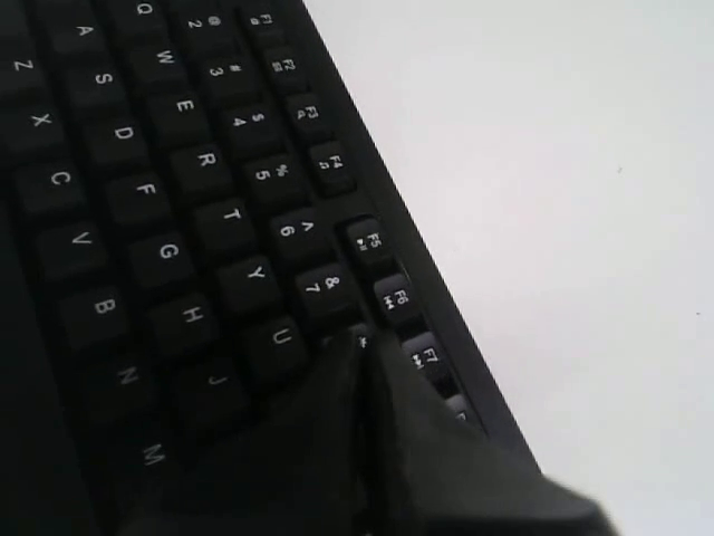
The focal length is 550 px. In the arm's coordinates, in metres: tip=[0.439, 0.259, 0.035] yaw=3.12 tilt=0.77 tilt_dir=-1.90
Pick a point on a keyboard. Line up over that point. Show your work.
Keyboard: pixel (204, 211)
Where the gripper would land: (329, 410)
Error right in the image ≈ -0.038 m
Error up in the image ≈ 0.052 m
Image right, in the arm's axes = (cos(yaw), sin(yaw)) = (cos(3.12), sin(3.12)) = (-1.000, 0.022)
Image up, in the arm's axes = (-sin(yaw), cos(yaw)) = (-0.022, -1.000)
Move = error right × image right + error up × image up = -0.038 × (-1.000, 0.022) + 0.052 × (-0.022, -1.000) = (0.037, -0.053) m
Goal = tip + move = (0.439, 0.259) + (0.037, -0.053) = (0.476, 0.206) m
Length of the move = √(0.037² + (-0.053)²) = 0.065 m
Lined up before the move (within 0.02 m)? 0.065 ≥ 0.02, so no
